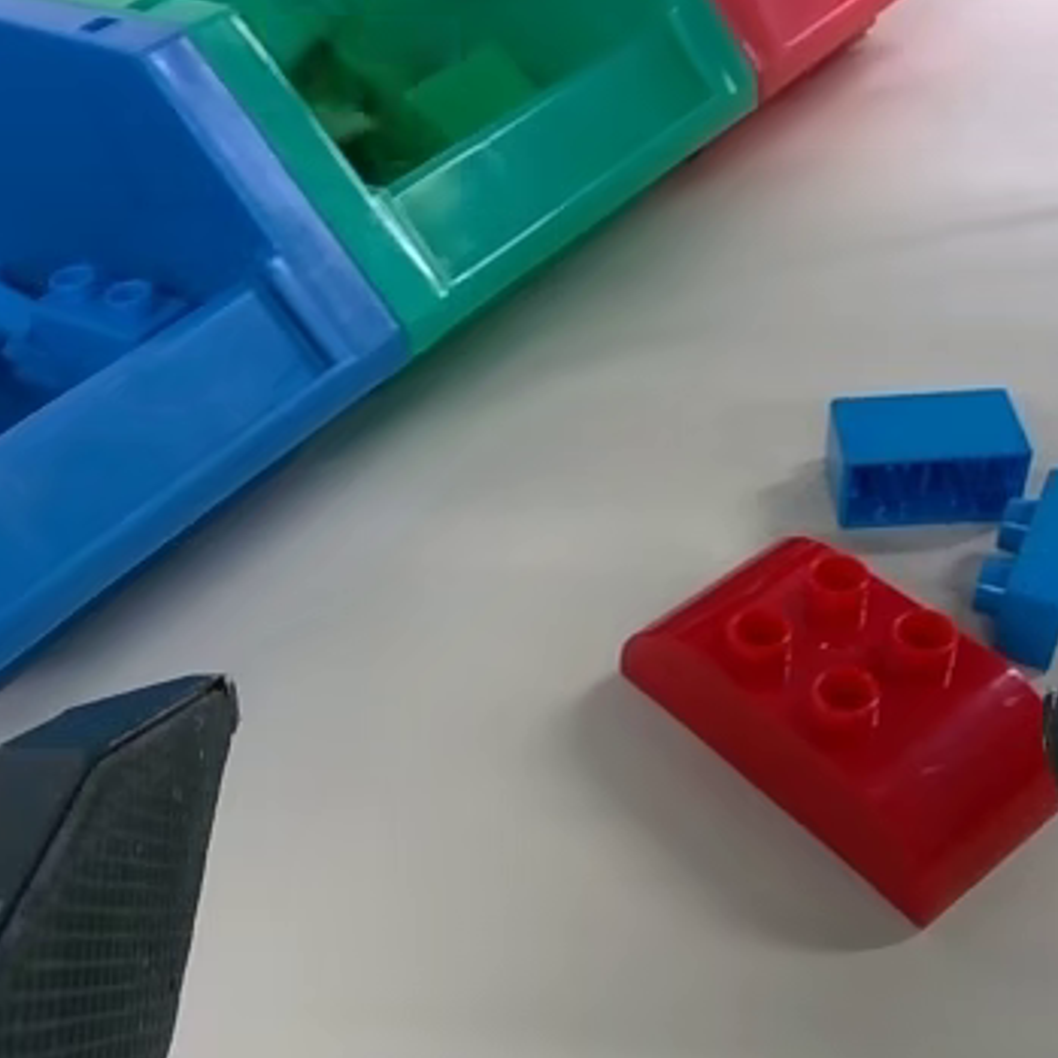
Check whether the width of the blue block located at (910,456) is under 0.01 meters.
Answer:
No
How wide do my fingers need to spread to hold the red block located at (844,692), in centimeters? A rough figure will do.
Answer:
3 centimeters
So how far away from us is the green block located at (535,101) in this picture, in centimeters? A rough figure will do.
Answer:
25 centimeters
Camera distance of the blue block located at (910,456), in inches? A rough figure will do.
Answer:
8 inches
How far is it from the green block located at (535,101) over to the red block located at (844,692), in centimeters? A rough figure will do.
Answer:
16 centimeters
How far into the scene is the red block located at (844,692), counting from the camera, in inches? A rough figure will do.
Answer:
6 inches
